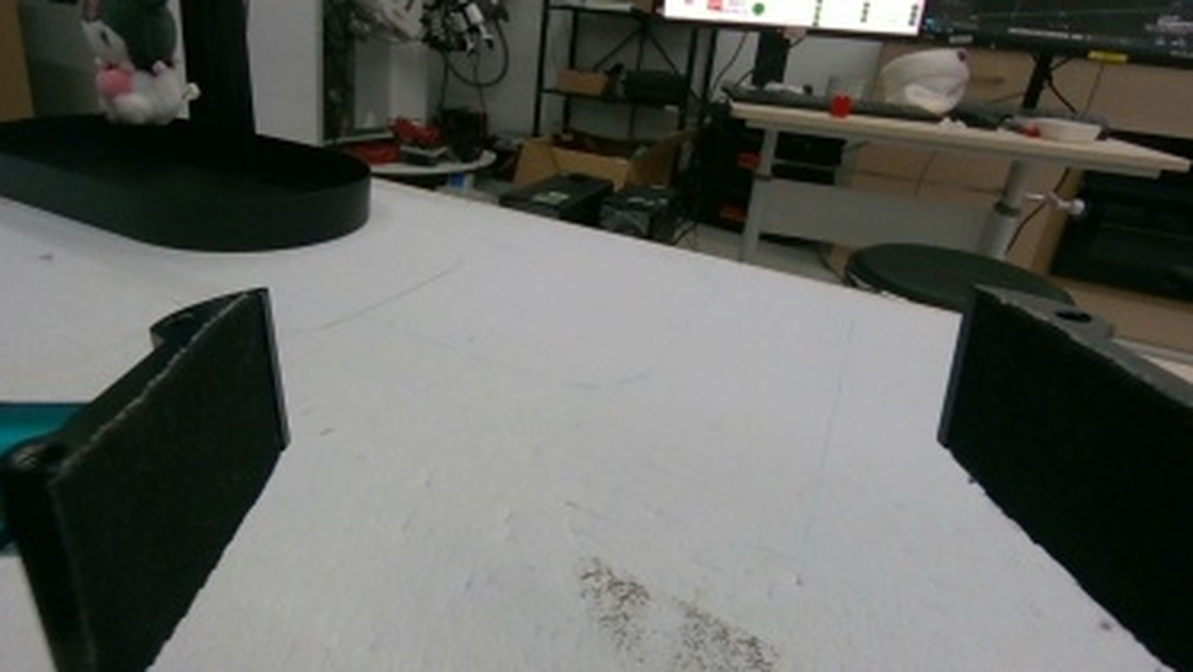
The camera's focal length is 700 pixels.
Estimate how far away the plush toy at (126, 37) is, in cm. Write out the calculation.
Physical span ≈ 5.8 cm
Edges: (90, 44), (175, 29)
Span in pixels = √((175 - 90)² + (44 - 29)²) = 86 px
Distance from the camera = focal length · physical span / span in pixels = 700 · 5.8 / 86 = 47.2 cm
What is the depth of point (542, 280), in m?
0.376
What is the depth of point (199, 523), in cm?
6.5
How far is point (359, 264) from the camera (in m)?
0.378
